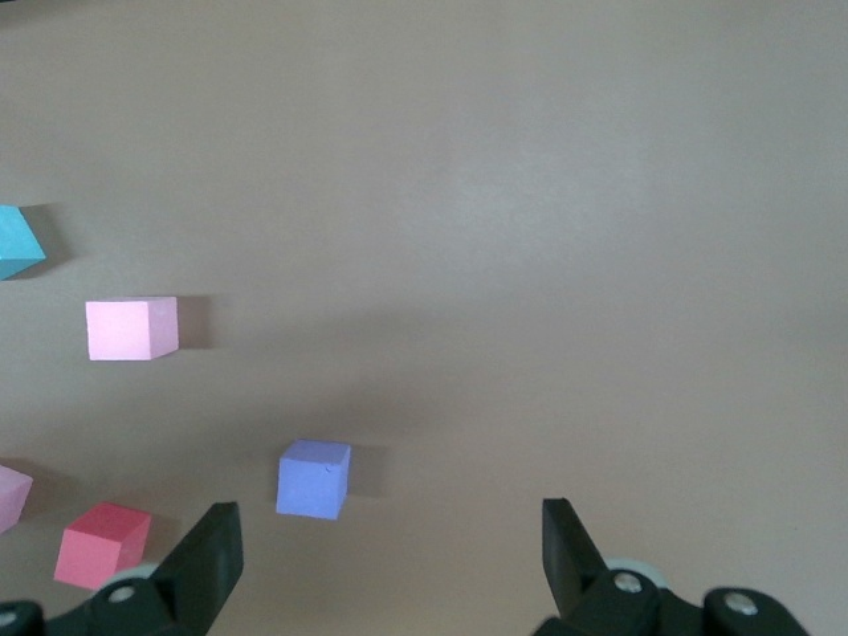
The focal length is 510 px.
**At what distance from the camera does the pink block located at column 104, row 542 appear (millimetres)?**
Roughly 527 millimetres.

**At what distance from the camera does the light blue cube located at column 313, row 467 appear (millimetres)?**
Roughly 512 millimetres.

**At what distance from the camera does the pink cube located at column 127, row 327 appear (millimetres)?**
Roughly 499 millimetres.

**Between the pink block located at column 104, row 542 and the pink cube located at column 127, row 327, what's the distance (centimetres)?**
Roughly 22.9 centimetres.

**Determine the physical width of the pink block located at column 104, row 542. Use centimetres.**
Roughly 8.6 centimetres.

